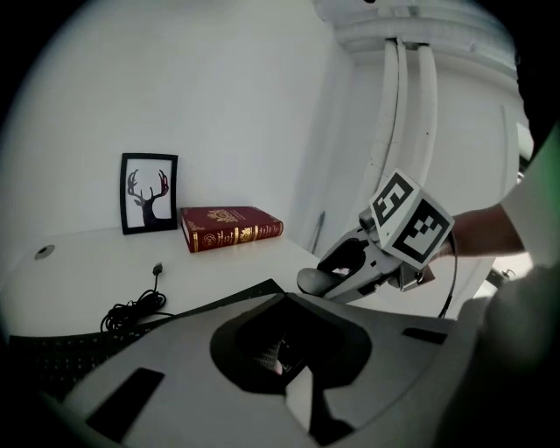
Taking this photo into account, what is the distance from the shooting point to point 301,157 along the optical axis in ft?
1.930

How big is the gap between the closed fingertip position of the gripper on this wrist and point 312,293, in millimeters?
87

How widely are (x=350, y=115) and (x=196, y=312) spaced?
1.141m

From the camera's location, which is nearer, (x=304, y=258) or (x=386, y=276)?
(x=386, y=276)

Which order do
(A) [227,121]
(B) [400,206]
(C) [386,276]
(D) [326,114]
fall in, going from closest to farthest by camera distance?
(B) [400,206]
(C) [386,276]
(A) [227,121]
(D) [326,114]

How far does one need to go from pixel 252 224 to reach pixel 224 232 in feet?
0.268

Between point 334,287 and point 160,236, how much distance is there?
1.280ft

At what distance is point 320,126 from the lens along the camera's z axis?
0.581 meters

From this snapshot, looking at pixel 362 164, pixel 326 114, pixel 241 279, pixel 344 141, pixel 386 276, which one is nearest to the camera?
pixel 386 276

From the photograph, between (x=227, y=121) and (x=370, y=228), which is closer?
(x=370, y=228)

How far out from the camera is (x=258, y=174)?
481 millimetres

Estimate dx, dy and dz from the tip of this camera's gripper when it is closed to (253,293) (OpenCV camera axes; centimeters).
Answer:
(-4.8, 4.5, 6.6)

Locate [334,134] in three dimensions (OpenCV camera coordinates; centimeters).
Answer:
(32.2, -55.1, 67.3)

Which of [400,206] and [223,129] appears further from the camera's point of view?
[223,129]

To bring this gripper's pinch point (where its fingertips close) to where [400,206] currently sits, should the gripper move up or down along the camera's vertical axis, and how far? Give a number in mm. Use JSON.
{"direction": "up", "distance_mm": 71}

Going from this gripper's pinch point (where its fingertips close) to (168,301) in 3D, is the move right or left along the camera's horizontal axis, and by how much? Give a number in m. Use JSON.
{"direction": "left", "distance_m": 0.168}

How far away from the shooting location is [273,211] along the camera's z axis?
23.93 inches

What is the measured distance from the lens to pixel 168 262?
7.90 inches

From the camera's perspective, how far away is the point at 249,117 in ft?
1.187

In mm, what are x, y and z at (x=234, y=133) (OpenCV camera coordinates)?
(-150, -293, 357)

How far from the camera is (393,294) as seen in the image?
1.624ft

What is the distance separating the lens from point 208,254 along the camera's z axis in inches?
10.24

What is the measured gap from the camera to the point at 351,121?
67.0 cm

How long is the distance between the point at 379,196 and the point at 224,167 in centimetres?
41.9

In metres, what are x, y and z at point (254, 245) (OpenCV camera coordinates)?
(-0.071, 0.053, 0.340)

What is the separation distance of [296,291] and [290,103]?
2.134 ft

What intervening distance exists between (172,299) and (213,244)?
0.144m
